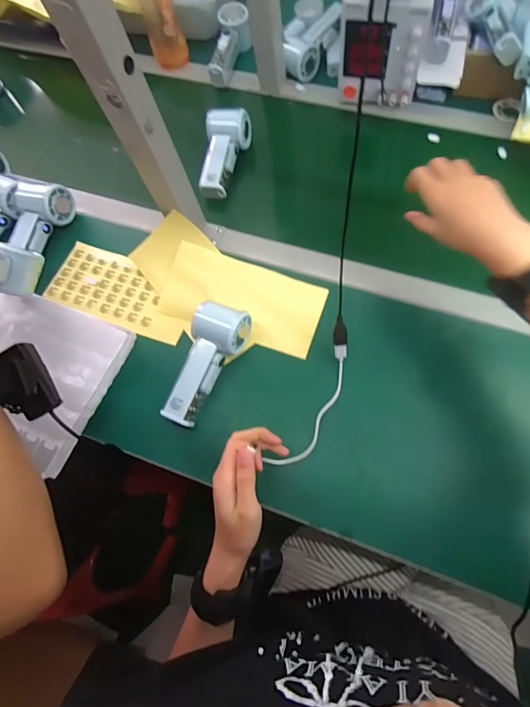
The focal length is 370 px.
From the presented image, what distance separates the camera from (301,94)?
0.660m

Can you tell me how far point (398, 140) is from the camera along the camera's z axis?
0.650 metres

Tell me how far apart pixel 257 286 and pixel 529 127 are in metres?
0.474

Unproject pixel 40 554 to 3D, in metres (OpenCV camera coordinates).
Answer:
(-0.179, 0.160, 0.332)

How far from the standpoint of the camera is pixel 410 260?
763 mm

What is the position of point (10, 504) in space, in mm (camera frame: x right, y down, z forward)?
(-196, 115, 321)

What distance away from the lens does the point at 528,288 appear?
309mm

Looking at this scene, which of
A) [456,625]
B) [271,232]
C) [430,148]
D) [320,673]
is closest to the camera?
[320,673]

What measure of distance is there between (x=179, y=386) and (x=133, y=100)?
0.303 metres

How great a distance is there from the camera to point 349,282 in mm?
589

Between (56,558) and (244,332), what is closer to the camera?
(56,558)

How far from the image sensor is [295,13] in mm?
660

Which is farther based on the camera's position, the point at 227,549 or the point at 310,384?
the point at 310,384

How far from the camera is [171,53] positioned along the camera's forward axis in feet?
2.274

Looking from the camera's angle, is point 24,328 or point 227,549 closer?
point 227,549

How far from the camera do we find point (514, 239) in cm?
31.1

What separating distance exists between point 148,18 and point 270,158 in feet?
1.036

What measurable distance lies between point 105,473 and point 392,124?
78.2 cm

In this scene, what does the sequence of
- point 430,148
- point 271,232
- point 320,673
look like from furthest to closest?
point 271,232 → point 430,148 → point 320,673

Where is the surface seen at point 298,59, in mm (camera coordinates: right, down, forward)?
(61, -523, 628)

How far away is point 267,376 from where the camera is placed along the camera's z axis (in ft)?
1.596

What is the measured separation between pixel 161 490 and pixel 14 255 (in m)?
0.698

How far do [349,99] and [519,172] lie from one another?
315 millimetres
